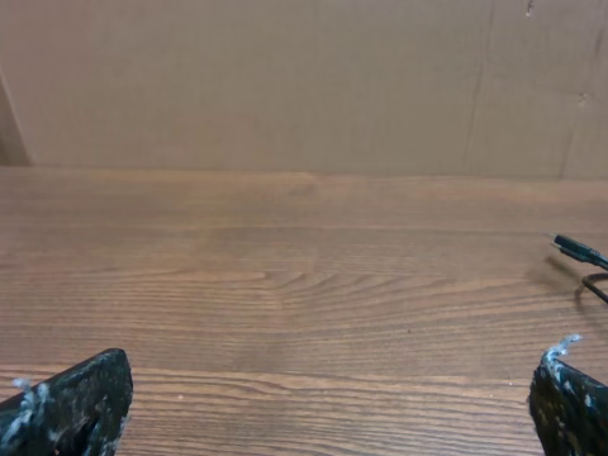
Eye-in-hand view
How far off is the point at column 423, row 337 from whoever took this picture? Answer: It's 32.6 cm away.
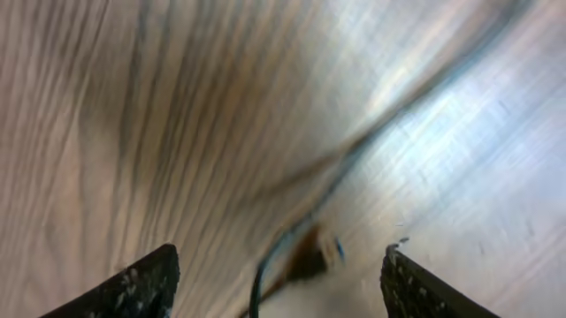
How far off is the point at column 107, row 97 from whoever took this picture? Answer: It's 13.6 cm away.
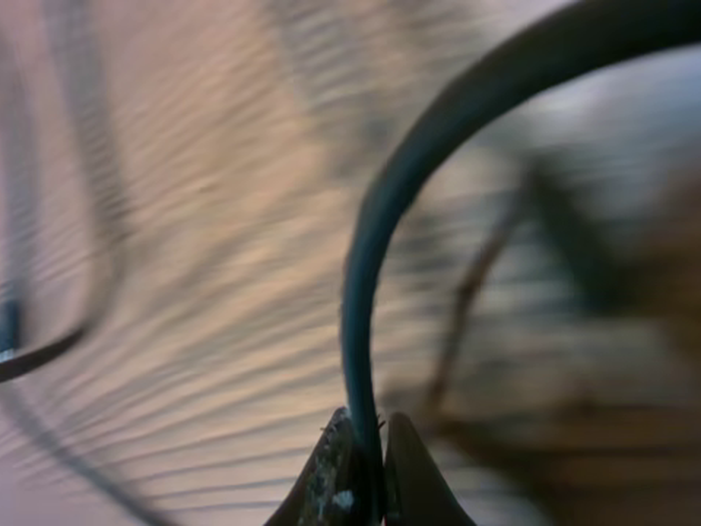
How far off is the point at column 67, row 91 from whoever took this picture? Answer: It's 19.7 cm away.
